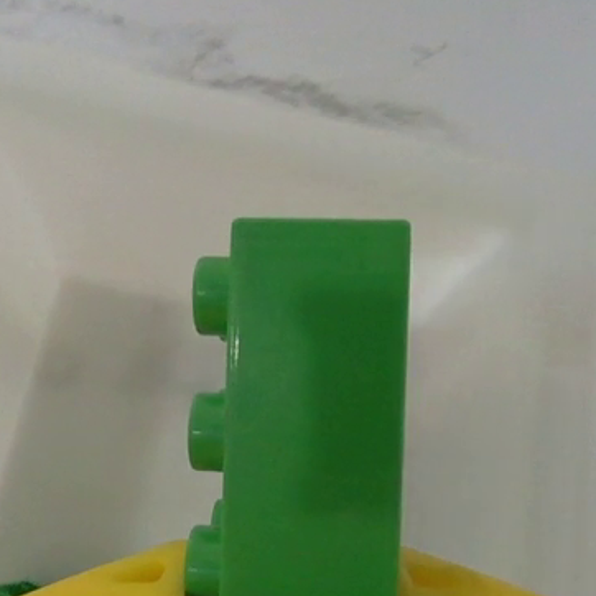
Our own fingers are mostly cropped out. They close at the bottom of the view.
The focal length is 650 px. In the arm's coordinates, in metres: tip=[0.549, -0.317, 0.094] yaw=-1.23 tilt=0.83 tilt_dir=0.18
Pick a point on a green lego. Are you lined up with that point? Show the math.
Green lego: pixel (310, 481)
Where the gripper would land if lowered straight down: (289, 578)
Offset right in the image: about -0.004 m
Offset up in the image: about 0.010 m
Image right, in the arm's axes = (cos(yaw), sin(yaw)) = (cos(-1.23), sin(-1.23)) = (0.334, -0.942)
Image up, in the arm's axes = (-sin(yaw), cos(yaw)) = (0.942, 0.334)
Move = offset right * image right + offset up * image up = -0.004 * (0.334, -0.942) + 0.010 * (0.942, 0.334) = (0.008, 0.007) m
New position = tip + move = (0.549, -0.317) + (0.008, 0.007) = (0.557, -0.310) m
Distance to move = sqrt(0.008^2 + 0.007^2) = 0.011 m
Lined up (within 0.02 m)? 0.011 < 0.02, so yes
